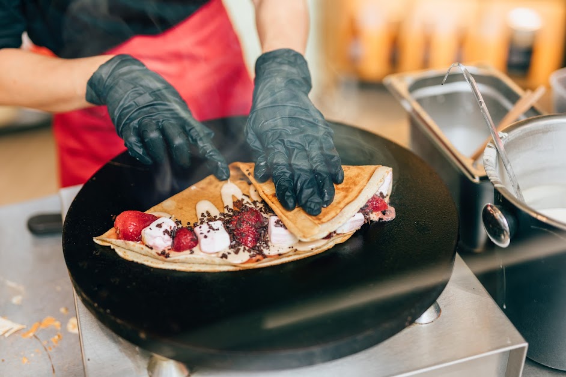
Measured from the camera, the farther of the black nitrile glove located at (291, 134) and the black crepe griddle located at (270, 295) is the black nitrile glove.
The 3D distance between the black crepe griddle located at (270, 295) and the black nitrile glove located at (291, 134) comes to 22.0 cm.
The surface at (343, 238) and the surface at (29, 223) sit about 43.9 cm from each other.
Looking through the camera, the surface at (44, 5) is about 103.8 cm away.
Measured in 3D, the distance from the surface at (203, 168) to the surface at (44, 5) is 32.3 cm.
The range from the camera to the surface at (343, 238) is 81.2 cm.
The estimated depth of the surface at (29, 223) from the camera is 101.6 cm.
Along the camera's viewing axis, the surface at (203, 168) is 94.0 cm out.
